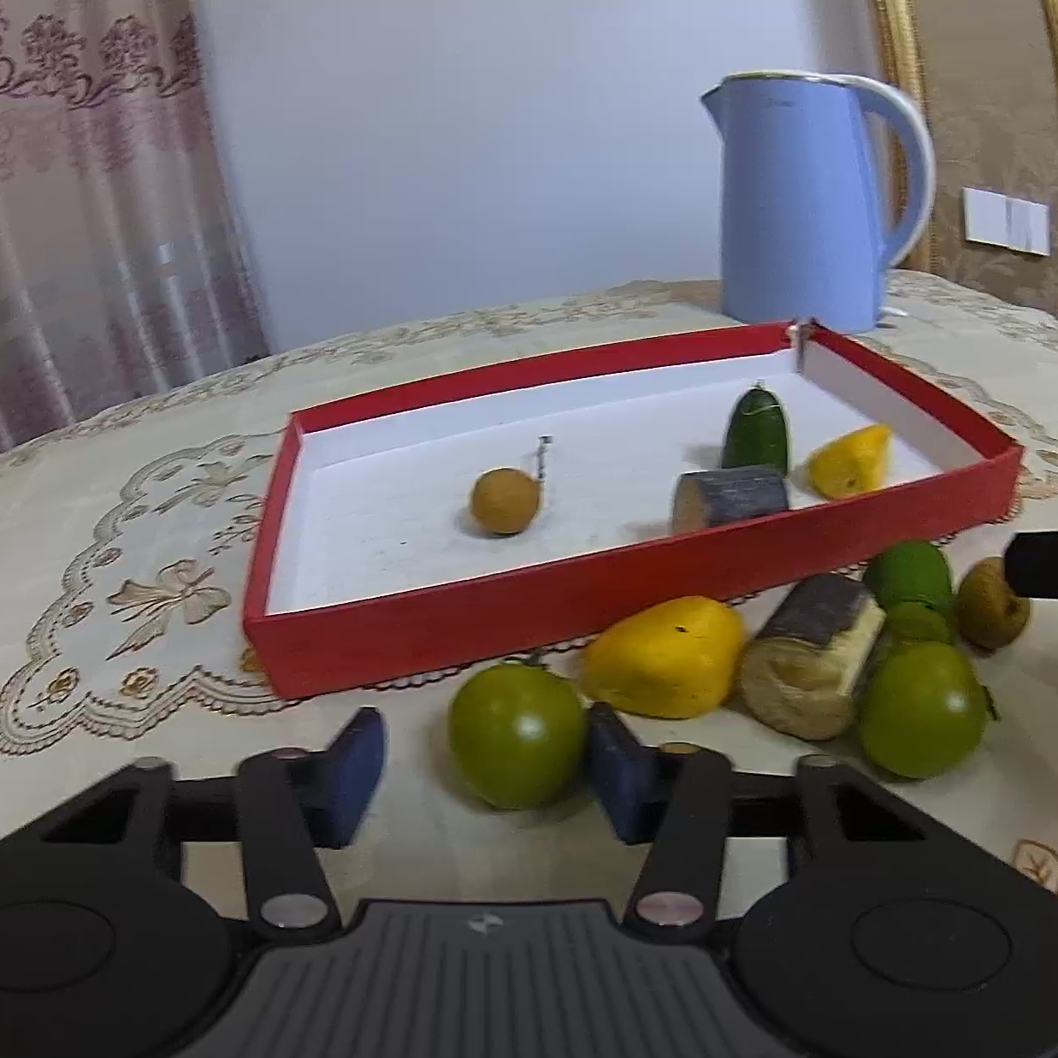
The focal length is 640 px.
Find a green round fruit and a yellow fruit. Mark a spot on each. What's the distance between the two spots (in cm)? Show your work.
Green round fruit: at (515, 716), depth ≈ 14.5 cm
Yellow fruit: at (667, 662), depth ≈ 16.3 cm
Difference across the image ≈ 4.2 cm
Depth difference = 16.3 - 14.5 = 1.8 cm
Straight-line distance = √(difference across the image² + depth difference²) = √(4.2² + 1.8²) = 4.6 cm
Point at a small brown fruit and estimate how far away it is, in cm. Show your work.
Location: (505, 499)
Opposite edges: (470, 501), (539, 501)
Size in pixels = 539 - 470 = 69 px
Actual size ≈ 2.7 cm
Distance = focal length · actual size / size in pixels = 640 · 2.7 / 69 = 25.0 cm
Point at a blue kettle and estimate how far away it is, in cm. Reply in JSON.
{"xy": [805, 241], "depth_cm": 42.6}
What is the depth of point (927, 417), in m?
0.26
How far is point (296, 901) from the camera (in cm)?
6.1
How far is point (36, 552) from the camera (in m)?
0.33
